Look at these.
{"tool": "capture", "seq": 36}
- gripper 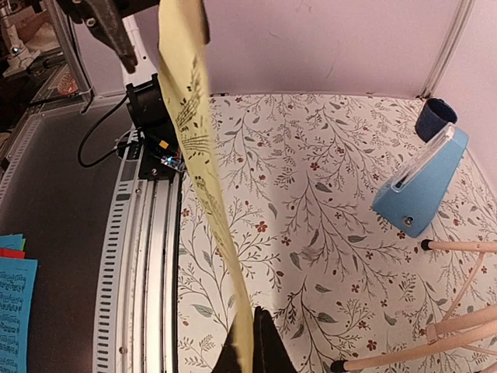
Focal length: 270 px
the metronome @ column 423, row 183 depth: 34.2 cm.
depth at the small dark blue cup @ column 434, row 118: 48.3 cm.
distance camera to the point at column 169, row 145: 48.5 cm.
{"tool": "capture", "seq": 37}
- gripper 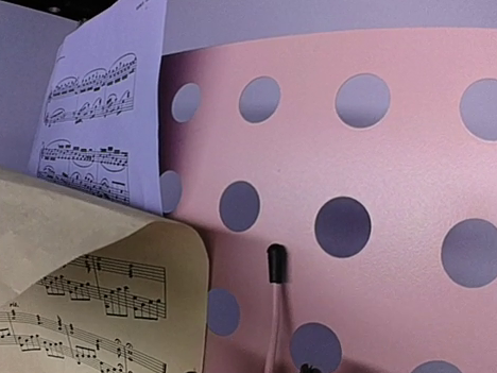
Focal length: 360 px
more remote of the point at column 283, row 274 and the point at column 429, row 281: The point at column 283, row 274.
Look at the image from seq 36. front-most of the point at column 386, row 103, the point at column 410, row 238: The point at column 410, row 238.
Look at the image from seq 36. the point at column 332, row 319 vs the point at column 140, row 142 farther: The point at column 140, row 142.
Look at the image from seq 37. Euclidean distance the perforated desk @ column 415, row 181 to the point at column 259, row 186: 5.7 cm.
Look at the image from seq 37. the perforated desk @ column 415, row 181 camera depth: 10.2 cm.
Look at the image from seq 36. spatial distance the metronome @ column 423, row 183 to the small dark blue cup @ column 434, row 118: 25.5 cm.
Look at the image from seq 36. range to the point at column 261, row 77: 66.8 cm.
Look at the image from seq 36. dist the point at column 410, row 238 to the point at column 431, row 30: 58.0 cm.
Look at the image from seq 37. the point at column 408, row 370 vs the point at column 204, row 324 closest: The point at column 408, row 370.
